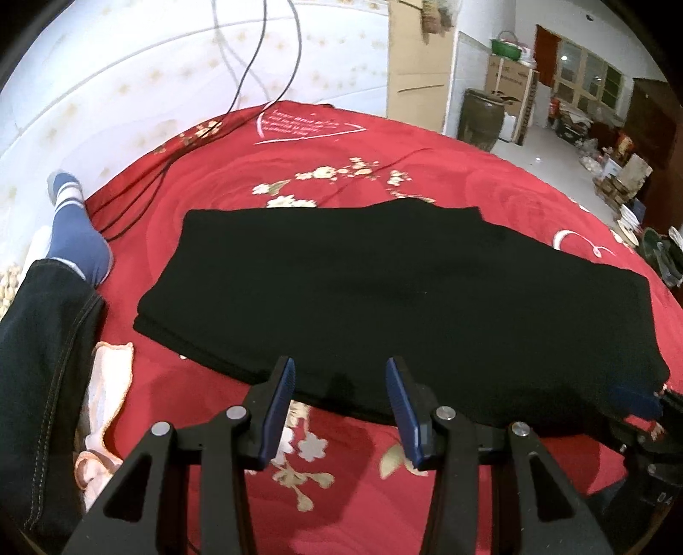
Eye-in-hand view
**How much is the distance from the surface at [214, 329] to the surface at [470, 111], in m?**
Around 2.021 meters

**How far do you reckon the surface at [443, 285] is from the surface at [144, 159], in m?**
Around 0.484 meters

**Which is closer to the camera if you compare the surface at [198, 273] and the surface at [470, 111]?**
The surface at [198, 273]

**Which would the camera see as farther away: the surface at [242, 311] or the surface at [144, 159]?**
The surface at [144, 159]

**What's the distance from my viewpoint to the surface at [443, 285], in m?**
Around 0.208 meters

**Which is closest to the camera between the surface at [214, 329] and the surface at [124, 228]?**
The surface at [214, 329]

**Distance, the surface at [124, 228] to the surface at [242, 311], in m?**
Around 0.260 meters

